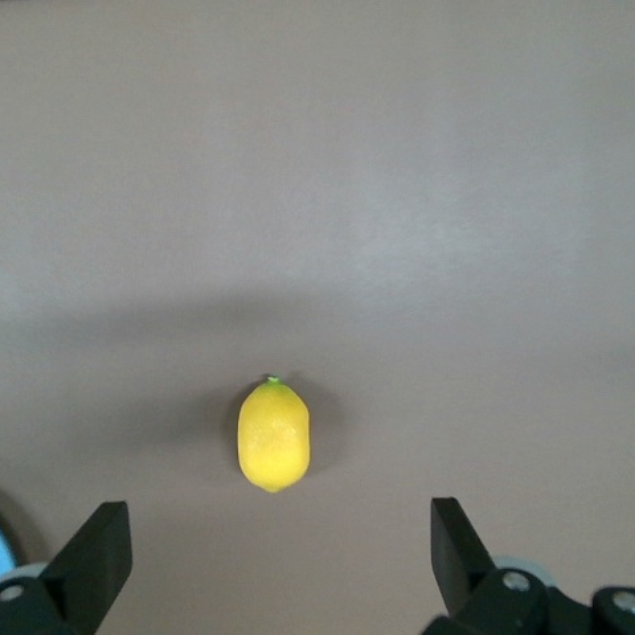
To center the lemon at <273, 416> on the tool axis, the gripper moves 2.0 cm left and 4.2 cm down.
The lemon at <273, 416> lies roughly 23.6 cm from the fingertips.
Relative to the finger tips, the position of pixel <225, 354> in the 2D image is higher.
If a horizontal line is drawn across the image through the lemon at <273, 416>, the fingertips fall below it.
